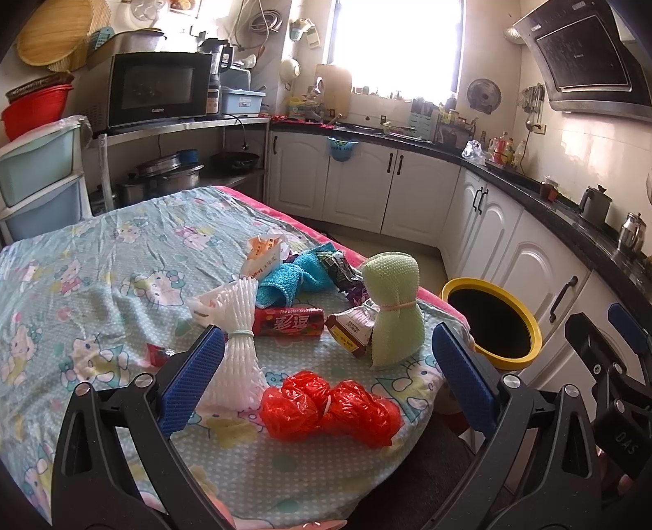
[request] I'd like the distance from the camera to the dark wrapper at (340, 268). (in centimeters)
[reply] roughly 37.5 centimeters
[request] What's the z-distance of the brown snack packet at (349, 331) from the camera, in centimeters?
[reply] roughly 27.6 centimeters
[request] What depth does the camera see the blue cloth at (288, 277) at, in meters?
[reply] roughly 0.321 meters
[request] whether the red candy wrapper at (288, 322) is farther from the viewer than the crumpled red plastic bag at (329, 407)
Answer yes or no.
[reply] yes
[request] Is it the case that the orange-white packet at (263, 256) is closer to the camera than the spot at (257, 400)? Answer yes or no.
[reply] no
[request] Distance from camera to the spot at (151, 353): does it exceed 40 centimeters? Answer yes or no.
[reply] no
